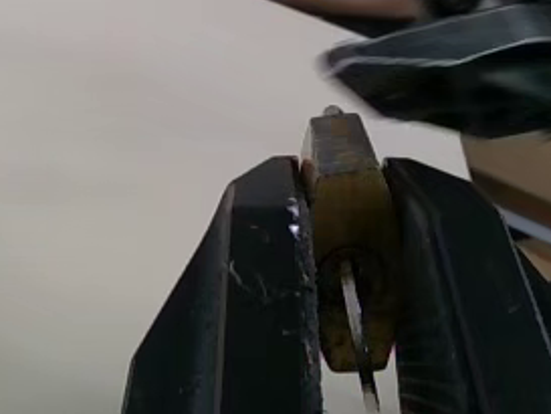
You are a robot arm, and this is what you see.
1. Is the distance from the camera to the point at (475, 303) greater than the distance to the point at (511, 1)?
no
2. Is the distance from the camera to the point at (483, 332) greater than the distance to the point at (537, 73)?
no
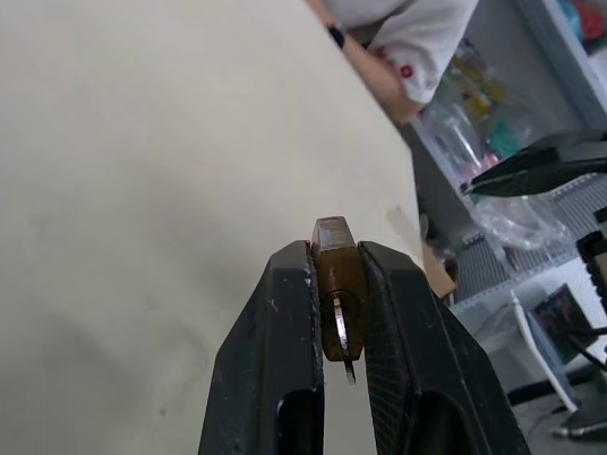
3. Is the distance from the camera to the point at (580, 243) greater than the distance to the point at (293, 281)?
yes
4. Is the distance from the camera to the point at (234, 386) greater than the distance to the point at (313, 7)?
no
